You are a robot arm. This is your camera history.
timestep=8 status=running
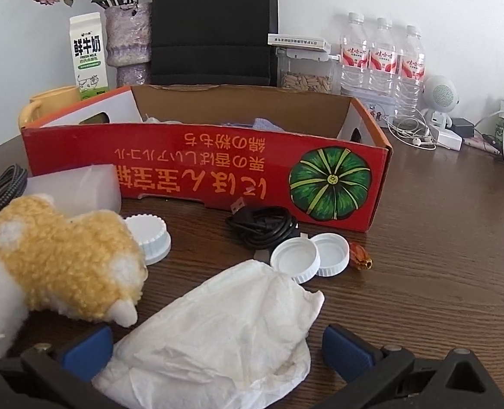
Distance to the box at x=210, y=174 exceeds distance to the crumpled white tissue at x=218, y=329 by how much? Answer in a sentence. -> With the crumpled white tissue at x=218, y=329 set to zero depth, the box at x=210, y=174 sits at 11.8 cm.
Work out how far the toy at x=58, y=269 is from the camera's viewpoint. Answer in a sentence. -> By my estimate, the toy at x=58, y=269 is 12.7 cm from the camera.
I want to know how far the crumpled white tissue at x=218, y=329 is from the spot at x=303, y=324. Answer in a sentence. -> The crumpled white tissue at x=218, y=329 and the spot at x=303, y=324 are 3.7 cm apart.
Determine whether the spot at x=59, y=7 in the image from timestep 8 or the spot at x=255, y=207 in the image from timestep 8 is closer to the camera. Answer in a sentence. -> Comparing the spot at x=59, y=7 in the image from timestep 8 with the spot at x=255, y=207 in the image from timestep 8, the nearer to the camera is the spot at x=255, y=207 in the image from timestep 8.
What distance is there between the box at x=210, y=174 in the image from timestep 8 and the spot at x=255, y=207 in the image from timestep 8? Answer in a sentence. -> From the box at x=210, y=174 in the image from timestep 8 to the spot at x=255, y=207 in the image from timestep 8 it is 4.3 cm.
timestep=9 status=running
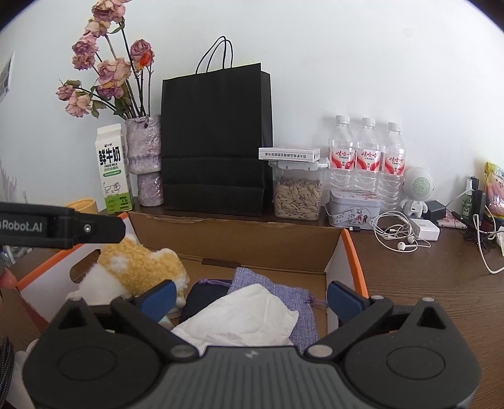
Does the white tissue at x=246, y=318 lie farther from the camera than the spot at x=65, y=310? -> Yep.
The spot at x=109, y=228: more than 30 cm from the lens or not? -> Nope.
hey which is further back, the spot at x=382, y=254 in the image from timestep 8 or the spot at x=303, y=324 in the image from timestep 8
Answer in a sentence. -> Of the two, the spot at x=382, y=254 in the image from timestep 8 and the spot at x=303, y=324 in the image from timestep 8, the farther is the spot at x=382, y=254 in the image from timestep 8.
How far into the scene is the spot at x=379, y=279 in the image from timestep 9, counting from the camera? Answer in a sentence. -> The distance from the camera to the spot at x=379, y=279 in the image from timestep 9 comes out to 28.9 cm.
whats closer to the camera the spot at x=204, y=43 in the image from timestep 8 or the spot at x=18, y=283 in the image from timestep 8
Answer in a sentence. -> Looking at the spot at x=204, y=43 in the image from timestep 8 and the spot at x=18, y=283 in the image from timestep 8, what sits nearer the lens is the spot at x=18, y=283 in the image from timestep 8.
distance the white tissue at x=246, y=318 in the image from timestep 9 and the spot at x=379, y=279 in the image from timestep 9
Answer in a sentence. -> The Euclidean distance from the white tissue at x=246, y=318 in the image from timestep 9 to the spot at x=379, y=279 in the image from timestep 9 measures 21.2 cm.
